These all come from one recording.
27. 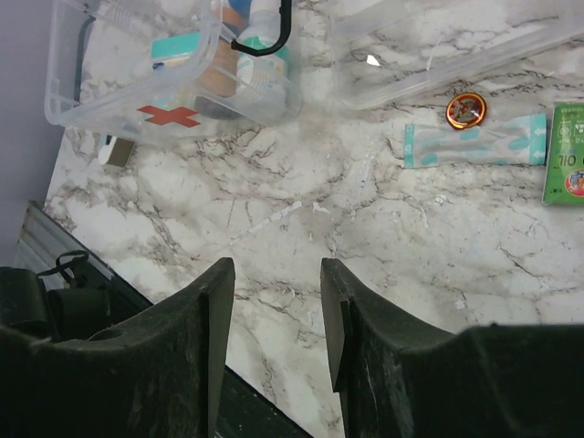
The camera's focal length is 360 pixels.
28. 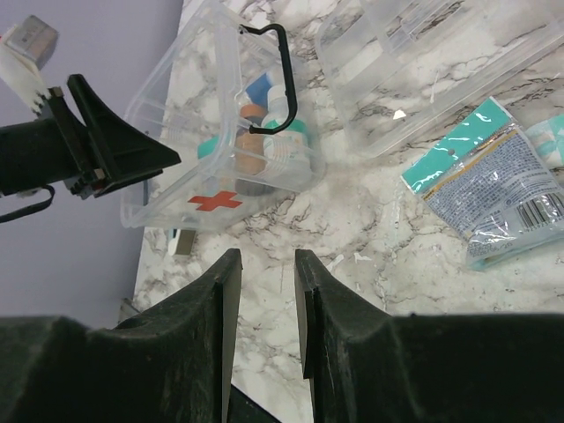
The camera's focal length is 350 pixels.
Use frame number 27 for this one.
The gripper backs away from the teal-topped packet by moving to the left.
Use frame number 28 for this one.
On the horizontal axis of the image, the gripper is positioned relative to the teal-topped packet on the left.
